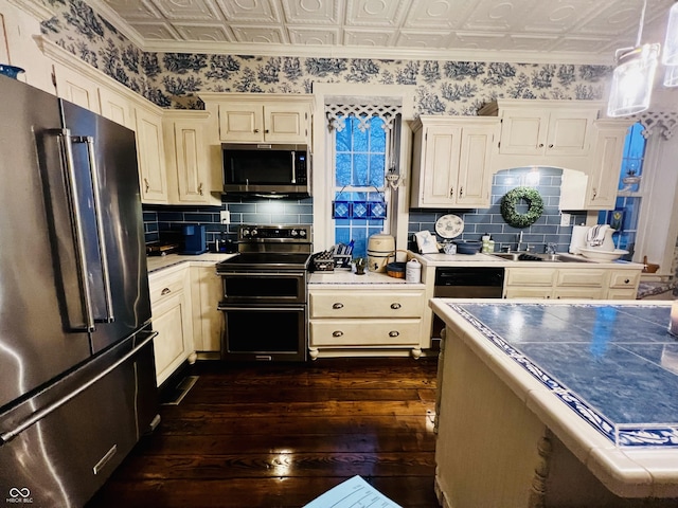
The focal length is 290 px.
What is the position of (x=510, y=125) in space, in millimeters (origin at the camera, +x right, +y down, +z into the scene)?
(1541, -1159, 2596)

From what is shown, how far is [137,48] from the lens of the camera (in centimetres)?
261

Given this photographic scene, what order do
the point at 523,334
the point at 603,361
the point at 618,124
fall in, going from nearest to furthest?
1. the point at 603,361
2. the point at 523,334
3. the point at 618,124

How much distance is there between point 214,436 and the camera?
67.7 inches

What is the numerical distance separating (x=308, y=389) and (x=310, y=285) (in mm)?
806

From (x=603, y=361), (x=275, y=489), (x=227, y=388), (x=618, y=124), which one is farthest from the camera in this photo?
(x=618, y=124)

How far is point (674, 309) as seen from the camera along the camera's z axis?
99 centimetres

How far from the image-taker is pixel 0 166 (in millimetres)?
914

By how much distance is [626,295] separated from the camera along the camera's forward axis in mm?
2475

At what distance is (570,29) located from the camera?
238cm

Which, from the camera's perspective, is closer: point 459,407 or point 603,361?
point 603,361

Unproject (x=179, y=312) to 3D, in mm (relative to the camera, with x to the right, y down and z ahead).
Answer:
(-1244, 459, 2248)

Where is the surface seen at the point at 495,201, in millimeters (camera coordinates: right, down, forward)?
(1603, -538, 2957)

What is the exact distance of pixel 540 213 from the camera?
291cm

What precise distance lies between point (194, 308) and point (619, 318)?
8.70 ft

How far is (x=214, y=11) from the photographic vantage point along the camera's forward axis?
7.26ft

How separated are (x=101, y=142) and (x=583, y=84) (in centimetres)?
396

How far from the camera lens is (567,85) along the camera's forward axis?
9.29 ft

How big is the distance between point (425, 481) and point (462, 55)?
337 cm

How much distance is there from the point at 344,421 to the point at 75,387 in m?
1.40

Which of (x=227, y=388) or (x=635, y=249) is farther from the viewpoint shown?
(x=635, y=249)

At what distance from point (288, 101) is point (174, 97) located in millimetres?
1197

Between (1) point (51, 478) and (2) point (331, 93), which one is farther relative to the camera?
(2) point (331, 93)
